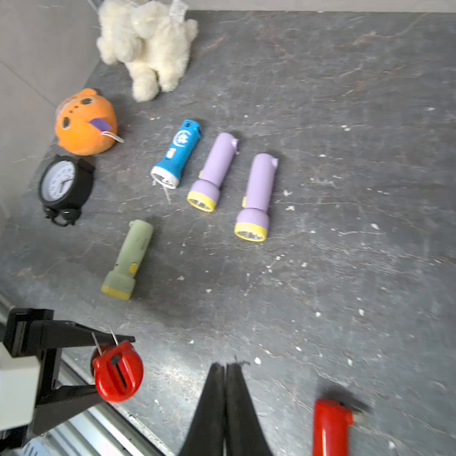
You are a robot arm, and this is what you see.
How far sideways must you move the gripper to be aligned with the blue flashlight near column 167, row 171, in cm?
Left 10.5 cm.
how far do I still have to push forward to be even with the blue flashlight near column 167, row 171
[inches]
~13.9 in.
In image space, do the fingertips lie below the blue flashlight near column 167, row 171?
Yes.
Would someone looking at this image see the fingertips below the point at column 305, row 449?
No.
